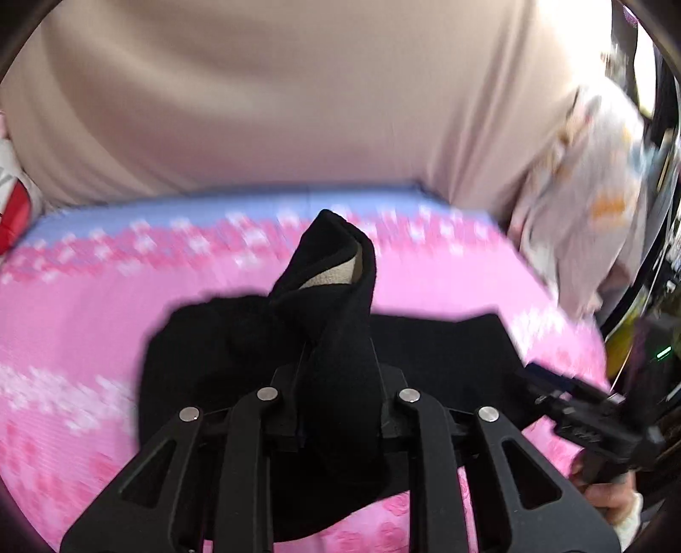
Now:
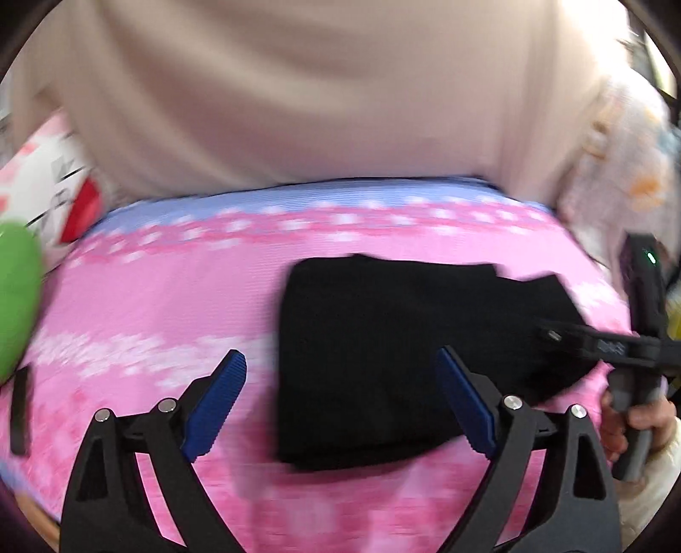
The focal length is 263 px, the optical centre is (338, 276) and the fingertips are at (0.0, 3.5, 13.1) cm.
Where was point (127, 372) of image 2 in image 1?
[41, 409]
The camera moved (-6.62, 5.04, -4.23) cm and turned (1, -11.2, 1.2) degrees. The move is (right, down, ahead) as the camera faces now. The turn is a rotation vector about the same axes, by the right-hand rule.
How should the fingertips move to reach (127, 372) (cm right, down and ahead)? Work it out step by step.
Match in image 1: (41, 409)
Lens distortion: too large to triangulate
Estimated depth ~ 21.2 cm
Right of the camera ~ -24.0 cm
Down from the camera ~ 11.0 cm
From the fingertips = (right, down, depth) - fingertips = (-24.0, 11.0, 21.2) - (0.0, 3.5, 13.1) = (-24.0, 7.5, 8.1) cm
Between the fingers? no
